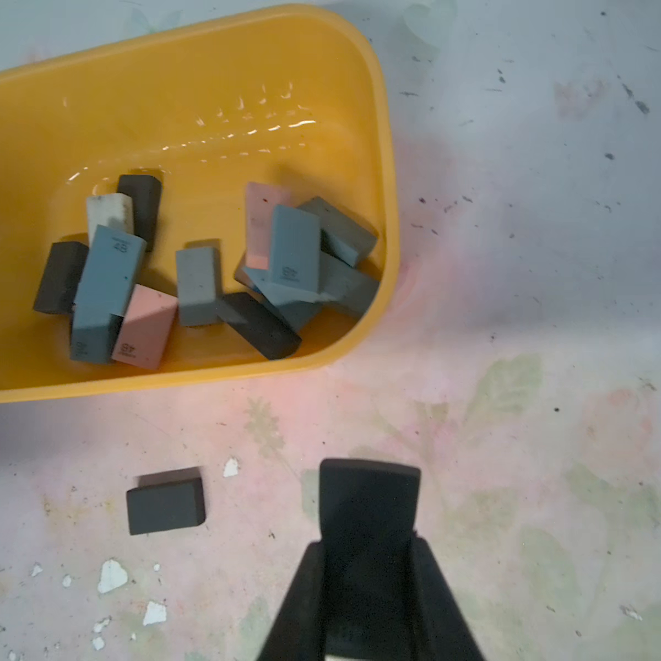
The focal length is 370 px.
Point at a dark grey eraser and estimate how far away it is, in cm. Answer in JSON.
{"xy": [68, 253], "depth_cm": 23.7}
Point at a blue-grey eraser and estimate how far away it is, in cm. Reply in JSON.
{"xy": [115, 253], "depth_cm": 21.6}
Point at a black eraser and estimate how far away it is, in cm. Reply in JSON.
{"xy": [167, 505], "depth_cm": 22.3}
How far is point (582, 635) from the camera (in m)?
0.19
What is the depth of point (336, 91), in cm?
21.1
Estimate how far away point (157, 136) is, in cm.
23.9
